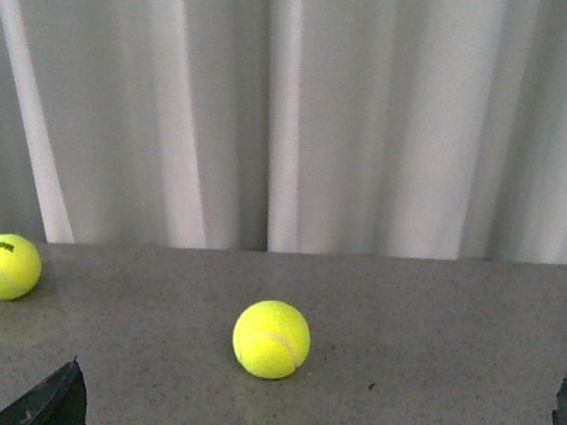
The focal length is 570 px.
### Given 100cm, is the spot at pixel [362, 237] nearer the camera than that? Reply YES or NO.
YES.

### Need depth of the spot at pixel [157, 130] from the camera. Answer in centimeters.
64.8cm.

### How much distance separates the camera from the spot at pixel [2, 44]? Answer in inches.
23.9in.

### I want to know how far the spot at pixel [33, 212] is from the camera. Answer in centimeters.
71.3cm.

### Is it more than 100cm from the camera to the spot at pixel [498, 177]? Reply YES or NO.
NO.

